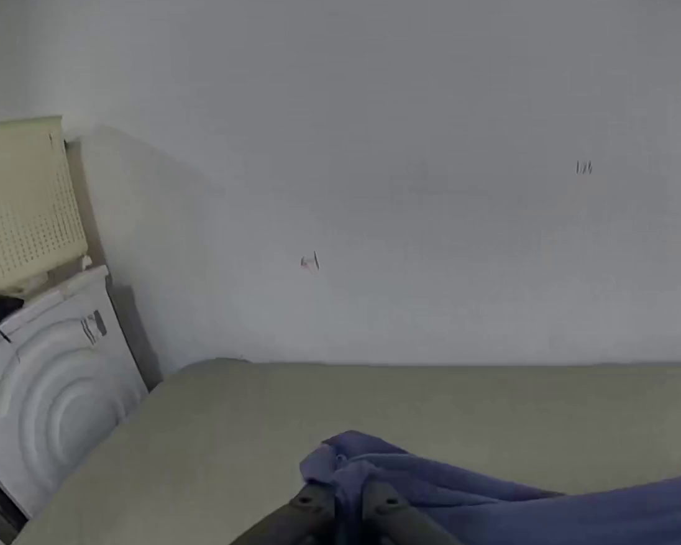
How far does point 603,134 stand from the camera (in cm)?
59.5

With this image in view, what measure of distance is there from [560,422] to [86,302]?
3.799 feet

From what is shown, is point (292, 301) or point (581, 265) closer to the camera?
point (581, 265)

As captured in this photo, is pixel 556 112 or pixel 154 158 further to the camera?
pixel 154 158

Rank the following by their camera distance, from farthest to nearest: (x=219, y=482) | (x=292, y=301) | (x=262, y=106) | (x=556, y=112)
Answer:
(x=292, y=301) → (x=262, y=106) → (x=556, y=112) → (x=219, y=482)

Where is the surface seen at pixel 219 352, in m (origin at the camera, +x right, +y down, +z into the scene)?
(-0.367, 0.231, 0.998)

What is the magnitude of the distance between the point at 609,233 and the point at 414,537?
844 mm

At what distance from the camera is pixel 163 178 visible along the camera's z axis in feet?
2.854

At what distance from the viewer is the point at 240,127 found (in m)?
0.782

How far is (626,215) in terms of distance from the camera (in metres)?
0.627

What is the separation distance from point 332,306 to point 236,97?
563mm

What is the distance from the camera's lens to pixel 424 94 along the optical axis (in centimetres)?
67.4

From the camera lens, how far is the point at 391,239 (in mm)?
783

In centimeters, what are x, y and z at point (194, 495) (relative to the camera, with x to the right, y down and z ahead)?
(-25.8, 37.1, 48.5)

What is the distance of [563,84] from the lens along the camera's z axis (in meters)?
0.588

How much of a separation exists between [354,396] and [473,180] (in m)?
0.531

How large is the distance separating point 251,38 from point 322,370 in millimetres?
830

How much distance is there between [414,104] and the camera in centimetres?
68.5

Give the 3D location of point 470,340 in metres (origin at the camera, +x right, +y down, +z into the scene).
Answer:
(0.314, 0.159, 0.803)

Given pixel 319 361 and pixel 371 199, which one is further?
pixel 319 361

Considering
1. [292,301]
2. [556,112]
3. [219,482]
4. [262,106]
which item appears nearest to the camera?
[219,482]

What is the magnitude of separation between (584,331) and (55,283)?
1407 millimetres

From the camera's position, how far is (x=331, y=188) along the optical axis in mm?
780
